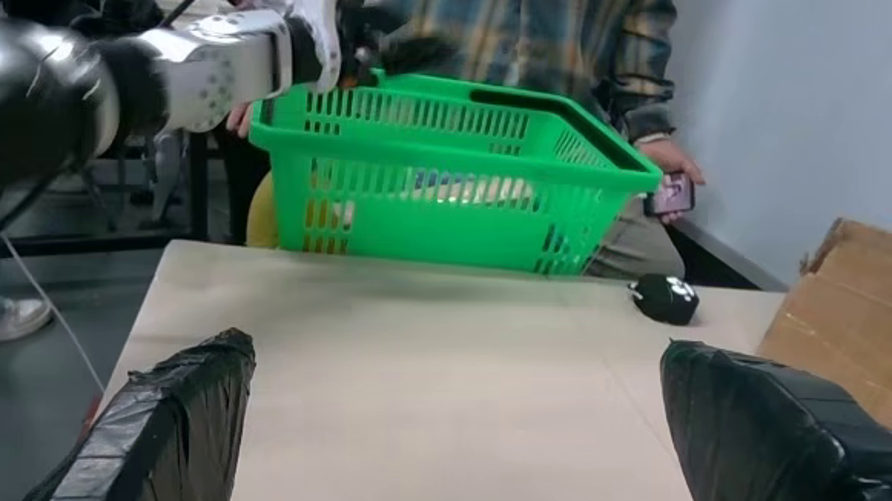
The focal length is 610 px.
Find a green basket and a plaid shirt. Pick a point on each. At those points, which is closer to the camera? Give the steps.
Green basket: pixel (412, 168), depth ~ 55.8 cm
Plaid shirt: pixel (562, 16), depth ~ 89.5 cm
Comparison: 55.8 < 89.5
Closer to the camera: green basket
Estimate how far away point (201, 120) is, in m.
0.401
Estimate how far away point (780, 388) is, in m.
0.073
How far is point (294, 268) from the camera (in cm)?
55.5
